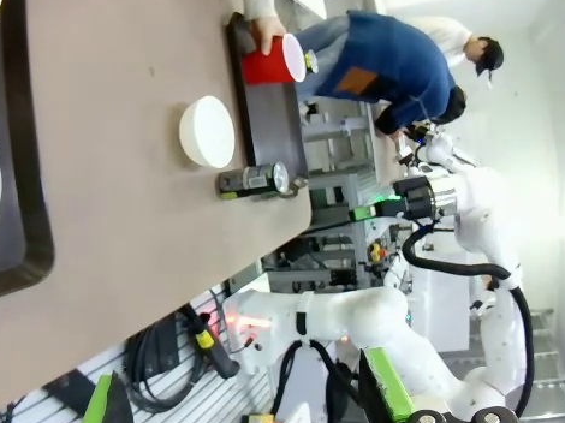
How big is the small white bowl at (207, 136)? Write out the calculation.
Actual size ≈ 10.8 cm
Opposite edges: (207, 96), (207, 166)
Apparent size = 166 − 96 = 70 px
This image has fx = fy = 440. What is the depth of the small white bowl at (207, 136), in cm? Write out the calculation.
Depth = focal length × actual size / apparent size = 440 × 10.8 / 70 = 67.9 cm
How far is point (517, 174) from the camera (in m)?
4.08
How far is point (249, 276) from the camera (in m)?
1.11
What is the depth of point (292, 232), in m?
1.03
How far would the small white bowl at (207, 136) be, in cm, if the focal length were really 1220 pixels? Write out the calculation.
Depth = focal length × actual size / apparent size = 1220 × 10.8 / 70 = 188.2 cm
